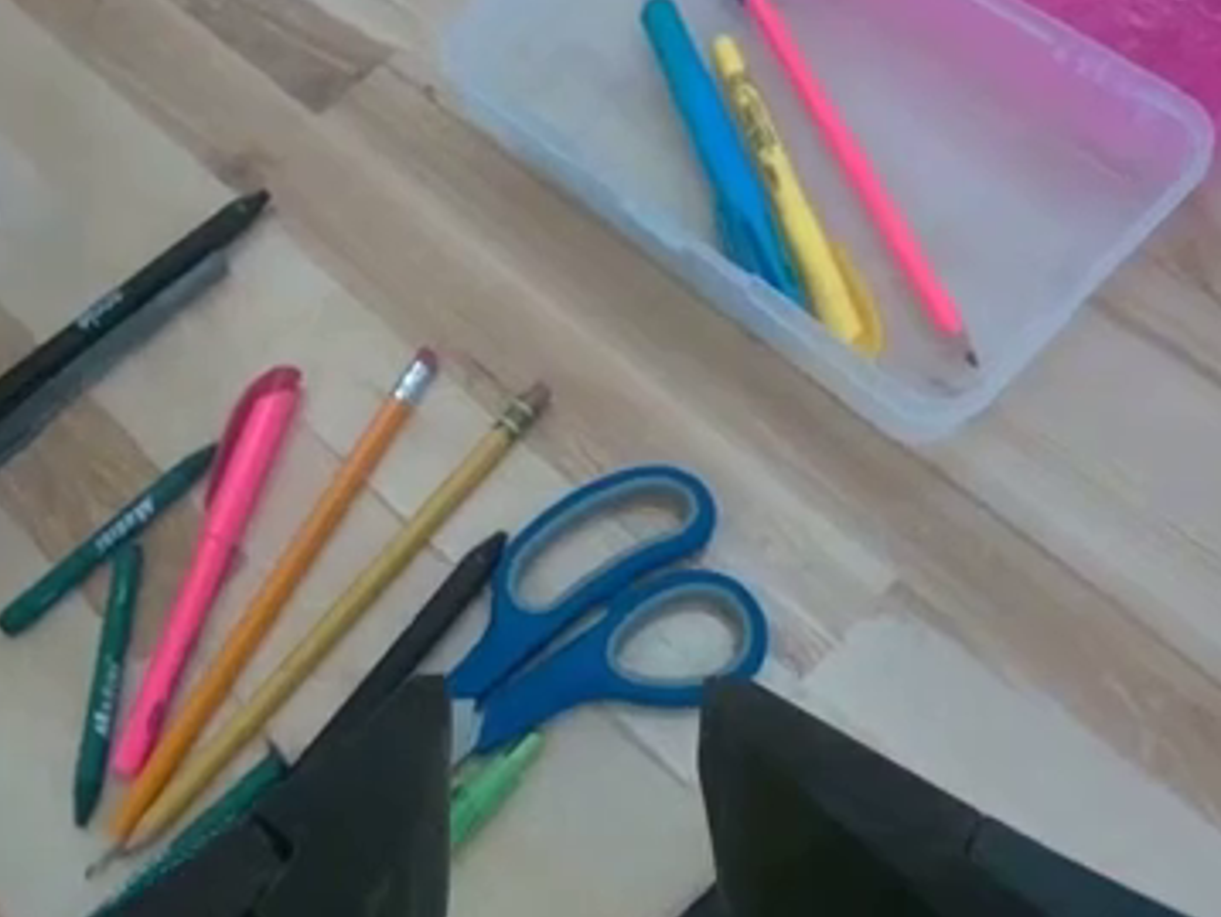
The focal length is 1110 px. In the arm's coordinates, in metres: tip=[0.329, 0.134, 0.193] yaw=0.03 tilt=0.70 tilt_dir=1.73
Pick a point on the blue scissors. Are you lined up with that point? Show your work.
Blue scissors: at (595, 618)
Spot straight below the gripper: (594, 842)
Error right in the image ≈ 0.003 m
Error up in the image ≈ 0.064 m
Image right, in the arm's axes = (cos(yaw), sin(yaw)) = (cos(0.03), sin(0.03)) = (1.000, 0.030)
Image up, in the arm's axes = (-sin(yaw), cos(yaw)) = (-0.030, 1.000)
Move = error right × image right + error up × image up = 0.003 × (1.000, 0.030) + 0.064 × (-0.030, 1.000) = (0.001, 0.064) m
Target = tip + move = (0.329, 0.134) + (0.001, 0.064) = (0.330, 0.198) m
Distance to move = √(0.001² + 0.064²) = 0.064 m
Lined up (within 0.02 m)? 0.064 ≥ 0.02, so no
